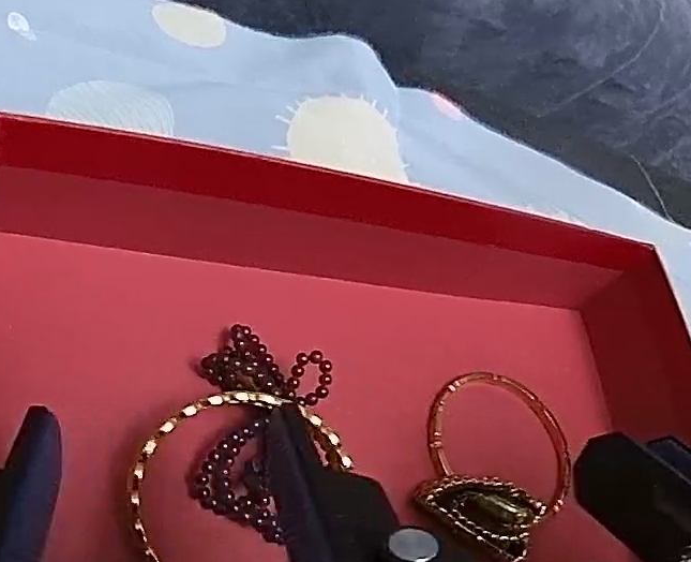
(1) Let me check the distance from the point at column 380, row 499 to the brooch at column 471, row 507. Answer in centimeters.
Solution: About 10 cm
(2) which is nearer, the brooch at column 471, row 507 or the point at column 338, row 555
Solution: The point at column 338, row 555
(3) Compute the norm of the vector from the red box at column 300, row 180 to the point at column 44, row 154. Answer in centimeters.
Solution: About 7 cm
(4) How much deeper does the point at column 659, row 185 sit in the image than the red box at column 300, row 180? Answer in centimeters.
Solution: About 22 cm
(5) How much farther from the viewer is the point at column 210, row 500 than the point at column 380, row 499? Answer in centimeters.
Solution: About 7 cm
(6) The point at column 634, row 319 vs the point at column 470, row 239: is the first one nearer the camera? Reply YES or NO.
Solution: NO
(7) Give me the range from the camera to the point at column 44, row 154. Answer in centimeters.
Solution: About 15 cm
